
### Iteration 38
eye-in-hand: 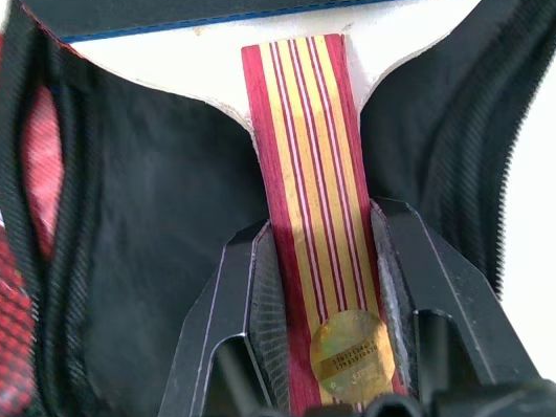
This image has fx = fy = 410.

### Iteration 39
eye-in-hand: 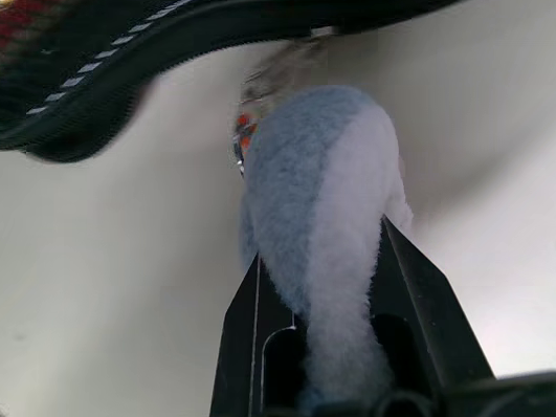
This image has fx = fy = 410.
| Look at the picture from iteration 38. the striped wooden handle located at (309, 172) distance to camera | 9 cm |
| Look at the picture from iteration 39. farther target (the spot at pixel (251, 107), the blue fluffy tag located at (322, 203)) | the spot at pixel (251, 107) |
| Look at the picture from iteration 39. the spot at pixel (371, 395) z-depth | 6 cm |
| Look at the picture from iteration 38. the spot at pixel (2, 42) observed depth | 13 cm |
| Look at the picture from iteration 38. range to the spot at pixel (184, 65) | 10 cm |
